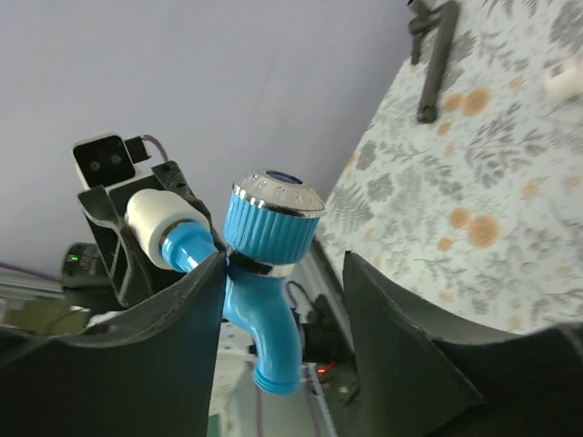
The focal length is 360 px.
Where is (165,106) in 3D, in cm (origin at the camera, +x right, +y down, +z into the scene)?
(-22.7, -20.6, 64.8)

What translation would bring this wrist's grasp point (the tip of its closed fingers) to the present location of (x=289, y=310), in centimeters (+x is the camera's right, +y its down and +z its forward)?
(0.2, 2.1, 0.1)

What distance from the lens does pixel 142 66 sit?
23.84 inches

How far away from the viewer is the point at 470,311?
40.6cm

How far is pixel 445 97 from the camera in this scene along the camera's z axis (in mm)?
525

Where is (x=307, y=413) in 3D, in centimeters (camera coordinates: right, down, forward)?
(3.1, 34.8, 63.5)

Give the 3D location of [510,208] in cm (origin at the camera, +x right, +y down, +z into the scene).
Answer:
(24.6, -1.2, 39.4)

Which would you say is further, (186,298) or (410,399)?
(186,298)

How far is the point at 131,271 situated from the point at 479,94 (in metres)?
0.475

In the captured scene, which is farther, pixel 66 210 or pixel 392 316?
pixel 66 210

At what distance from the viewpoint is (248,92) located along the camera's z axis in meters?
0.670

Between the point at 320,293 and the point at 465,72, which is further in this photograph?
the point at 320,293

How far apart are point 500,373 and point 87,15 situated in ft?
2.293

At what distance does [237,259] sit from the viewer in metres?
0.145

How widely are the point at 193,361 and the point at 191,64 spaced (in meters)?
0.627

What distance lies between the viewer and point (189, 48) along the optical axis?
1.996ft

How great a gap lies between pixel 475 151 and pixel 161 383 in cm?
47.9

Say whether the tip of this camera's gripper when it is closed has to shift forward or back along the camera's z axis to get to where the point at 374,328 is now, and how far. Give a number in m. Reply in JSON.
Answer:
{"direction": "back", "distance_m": 0.050}

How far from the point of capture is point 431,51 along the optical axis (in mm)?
578

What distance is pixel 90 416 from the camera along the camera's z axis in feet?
0.176

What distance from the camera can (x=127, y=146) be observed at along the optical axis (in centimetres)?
32.1

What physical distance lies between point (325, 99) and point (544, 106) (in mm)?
403

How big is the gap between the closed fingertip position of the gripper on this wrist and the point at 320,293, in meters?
0.569

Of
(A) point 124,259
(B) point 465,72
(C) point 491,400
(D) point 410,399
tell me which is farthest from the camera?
(B) point 465,72

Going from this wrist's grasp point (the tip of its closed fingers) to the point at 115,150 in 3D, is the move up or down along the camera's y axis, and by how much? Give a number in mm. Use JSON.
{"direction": "up", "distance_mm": 78}

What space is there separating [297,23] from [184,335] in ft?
2.162

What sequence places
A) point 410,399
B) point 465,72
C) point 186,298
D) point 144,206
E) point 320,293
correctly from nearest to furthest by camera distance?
point 410,399 → point 186,298 → point 144,206 → point 465,72 → point 320,293
